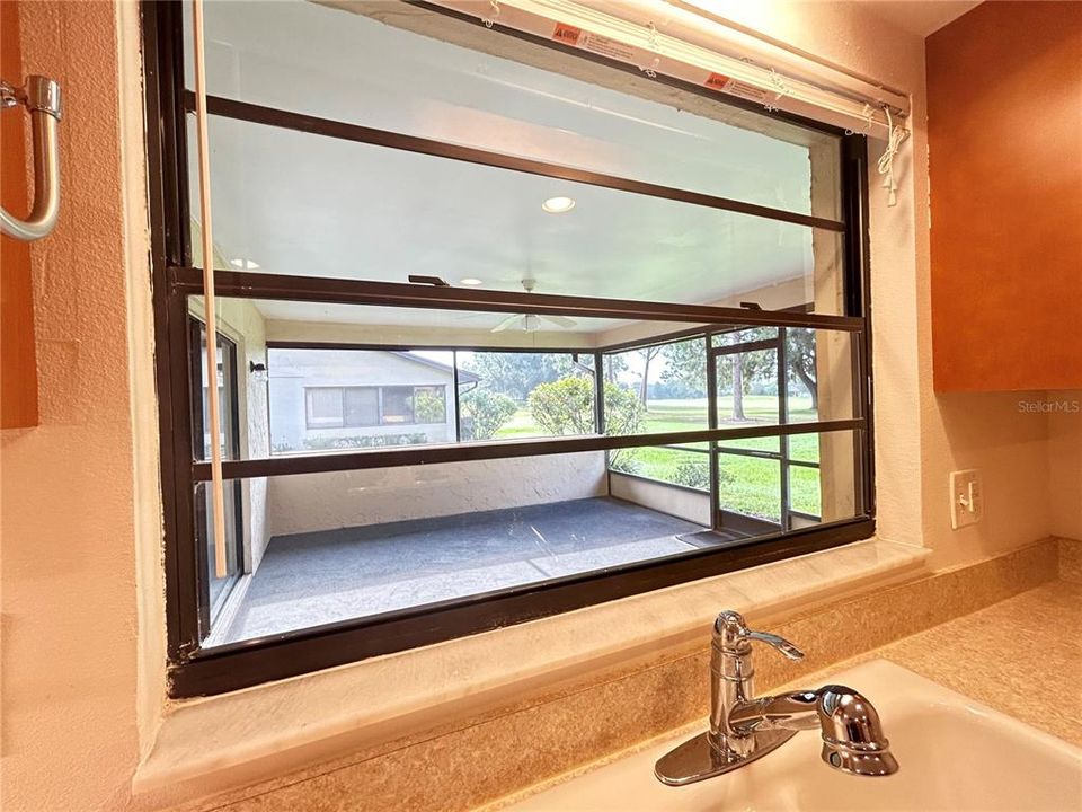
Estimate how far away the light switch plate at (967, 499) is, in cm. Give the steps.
Opposite edges: (964, 469), (967, 526)
True size: about 12.8 cm
Size in the image = sqrt((967 - 964)^2 + (526 - 469)^2) = 57 px
Focal length: about 440 px
Distance from the camera = focal length * true size / size in the image = 440 * 12.8 / 57 = 98.8 cm
